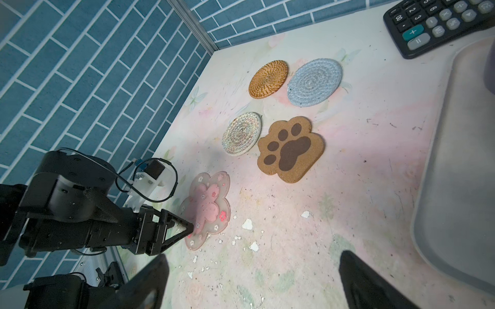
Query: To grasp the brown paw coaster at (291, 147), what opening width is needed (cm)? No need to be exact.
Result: My estimate is 12 centimetres.
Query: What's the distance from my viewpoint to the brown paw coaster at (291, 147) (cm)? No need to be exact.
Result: I'd estimate 31 centimetres.
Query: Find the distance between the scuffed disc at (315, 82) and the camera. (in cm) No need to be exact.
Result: Close to 34 centimetres.
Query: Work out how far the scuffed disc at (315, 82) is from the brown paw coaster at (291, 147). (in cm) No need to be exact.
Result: Estimated: 14 centimetres.
